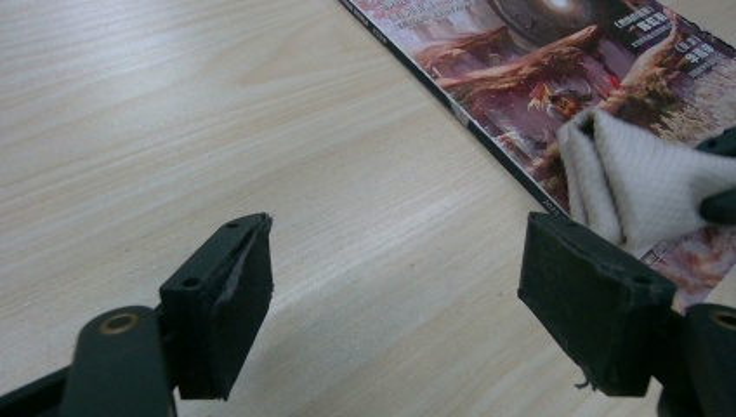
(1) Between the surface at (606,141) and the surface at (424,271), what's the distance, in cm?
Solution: 8.1cm
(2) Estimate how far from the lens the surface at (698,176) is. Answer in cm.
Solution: 13.6cm
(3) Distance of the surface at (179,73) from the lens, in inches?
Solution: 6.8in
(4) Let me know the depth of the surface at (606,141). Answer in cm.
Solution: 13.6cm
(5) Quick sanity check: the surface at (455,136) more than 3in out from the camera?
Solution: Yes
